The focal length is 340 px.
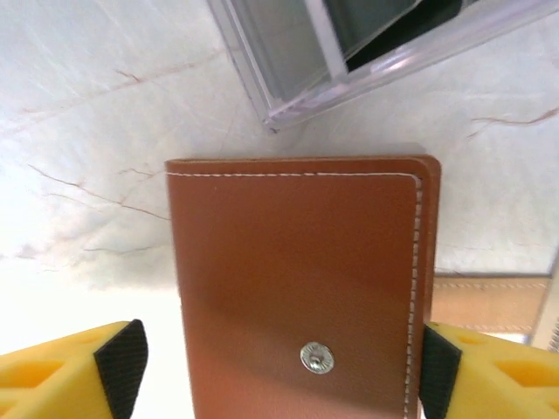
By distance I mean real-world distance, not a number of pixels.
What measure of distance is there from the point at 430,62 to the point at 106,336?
0.114 m

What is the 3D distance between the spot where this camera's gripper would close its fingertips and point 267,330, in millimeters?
5

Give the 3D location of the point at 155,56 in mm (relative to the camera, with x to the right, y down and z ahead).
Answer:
(-36, -46, 102)

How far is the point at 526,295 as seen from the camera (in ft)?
0.388

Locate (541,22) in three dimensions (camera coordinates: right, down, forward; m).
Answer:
(0.077, -0.054, 0.098)

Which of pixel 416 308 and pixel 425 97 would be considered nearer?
pixel 416 308

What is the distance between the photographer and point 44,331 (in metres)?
0.125

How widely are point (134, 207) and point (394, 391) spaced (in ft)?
0.311

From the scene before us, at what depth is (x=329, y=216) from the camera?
0.084 meters

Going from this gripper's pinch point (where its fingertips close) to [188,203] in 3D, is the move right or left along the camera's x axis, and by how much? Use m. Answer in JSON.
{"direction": "left", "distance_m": 0.025}

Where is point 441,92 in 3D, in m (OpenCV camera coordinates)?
(0.051, -0.036, 0.103)

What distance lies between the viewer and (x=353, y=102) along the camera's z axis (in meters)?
0.104

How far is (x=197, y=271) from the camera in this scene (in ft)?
0.324

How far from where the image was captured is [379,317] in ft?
0.279

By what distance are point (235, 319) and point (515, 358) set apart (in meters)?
0.067

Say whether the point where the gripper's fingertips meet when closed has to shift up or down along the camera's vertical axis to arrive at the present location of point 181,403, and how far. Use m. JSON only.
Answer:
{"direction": "down", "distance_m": 0.040}

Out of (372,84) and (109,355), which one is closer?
(109,355)

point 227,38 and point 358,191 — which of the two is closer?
point 358,191

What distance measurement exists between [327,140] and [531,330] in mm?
101

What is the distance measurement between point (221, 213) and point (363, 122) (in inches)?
2.05

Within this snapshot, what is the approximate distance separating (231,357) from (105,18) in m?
0.107

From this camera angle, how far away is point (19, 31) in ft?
0.332

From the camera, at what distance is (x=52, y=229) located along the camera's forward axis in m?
0.116

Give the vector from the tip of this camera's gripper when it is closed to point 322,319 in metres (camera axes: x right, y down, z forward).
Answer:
(0.012, -0.006, -0.003)

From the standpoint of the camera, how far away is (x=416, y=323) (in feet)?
0.272
